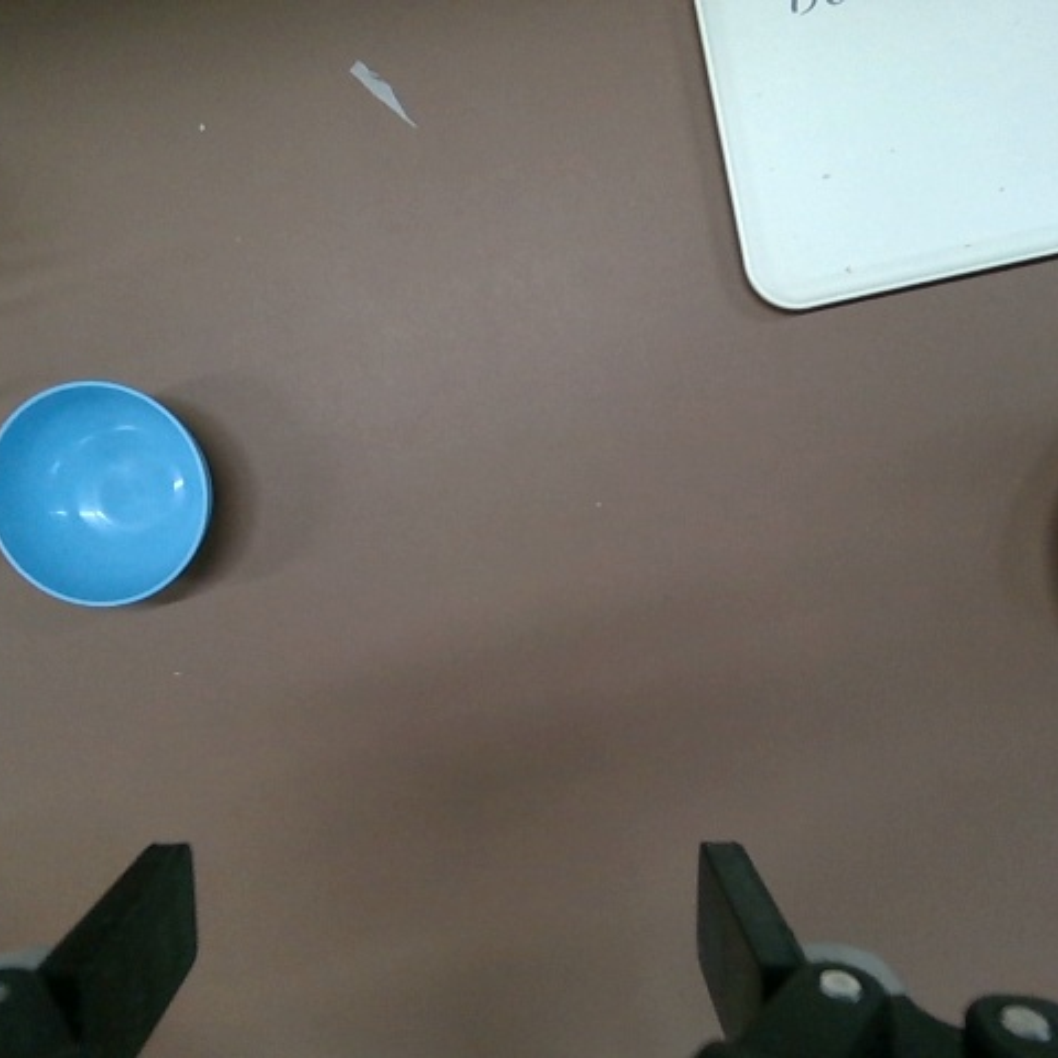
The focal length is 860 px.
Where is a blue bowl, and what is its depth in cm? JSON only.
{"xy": [95, 486], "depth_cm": 54.6}
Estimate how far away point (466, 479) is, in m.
0.556
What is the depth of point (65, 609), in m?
0.566
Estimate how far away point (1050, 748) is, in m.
0.573
